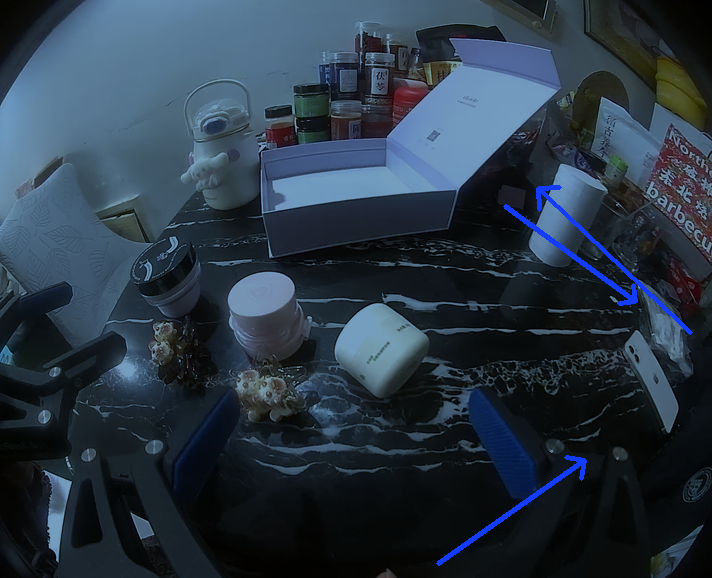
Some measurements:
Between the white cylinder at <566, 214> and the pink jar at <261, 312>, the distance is 344 millimeters.
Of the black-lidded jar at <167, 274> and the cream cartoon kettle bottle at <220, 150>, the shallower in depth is the black-lidded jar.
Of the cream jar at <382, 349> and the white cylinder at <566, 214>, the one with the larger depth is the white cylinder.
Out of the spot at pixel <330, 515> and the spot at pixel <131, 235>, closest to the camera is the spot at pixel <330, 515>.
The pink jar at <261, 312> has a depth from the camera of 173 millimeters.
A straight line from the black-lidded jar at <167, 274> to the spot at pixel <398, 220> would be 246 millimeters long.
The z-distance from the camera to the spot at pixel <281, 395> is 153 millimeters.
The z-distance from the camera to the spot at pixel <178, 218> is 368 millimeters.
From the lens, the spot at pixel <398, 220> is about 301 millimeters away.
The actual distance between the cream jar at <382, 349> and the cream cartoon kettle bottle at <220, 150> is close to 321 millimeters.
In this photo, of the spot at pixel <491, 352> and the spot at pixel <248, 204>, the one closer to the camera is the spot at pixel <491, 352>.
